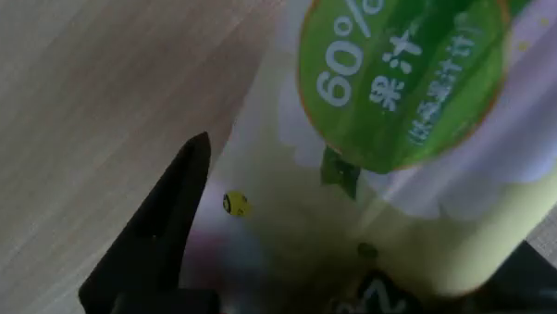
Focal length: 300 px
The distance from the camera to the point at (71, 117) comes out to 204 mm.
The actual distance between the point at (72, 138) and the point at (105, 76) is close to 49 mm.
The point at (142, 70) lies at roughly 196 mm from the camera.
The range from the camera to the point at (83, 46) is 202 mm.
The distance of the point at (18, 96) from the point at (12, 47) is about 35 mm.
